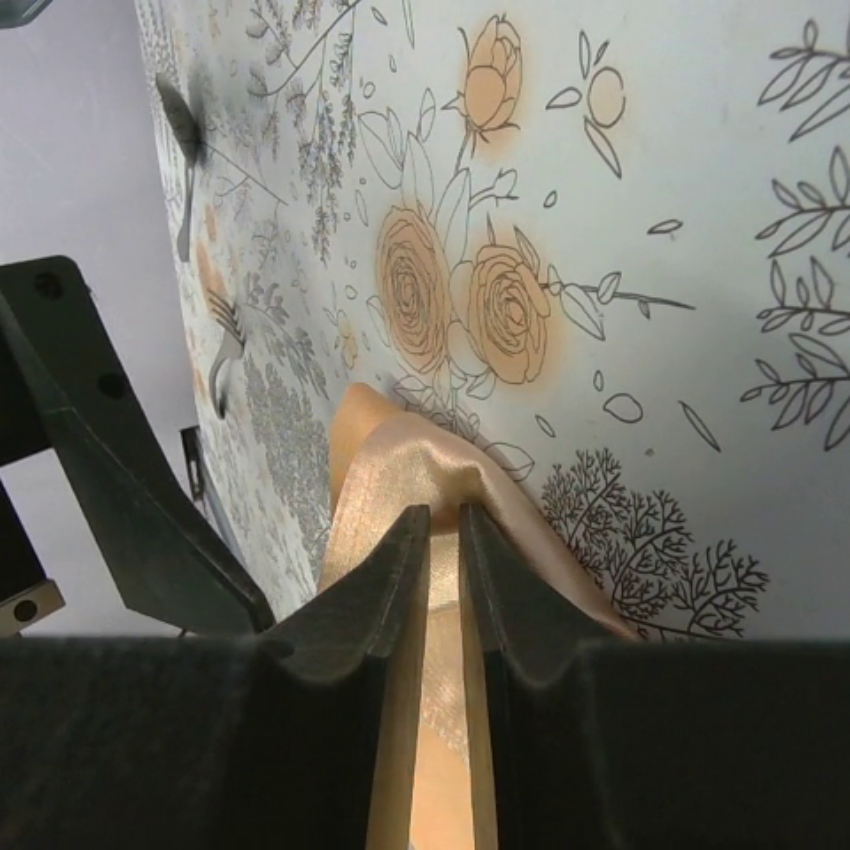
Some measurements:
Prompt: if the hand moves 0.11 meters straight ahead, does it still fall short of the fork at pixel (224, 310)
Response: yep

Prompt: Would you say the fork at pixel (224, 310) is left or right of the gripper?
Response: left

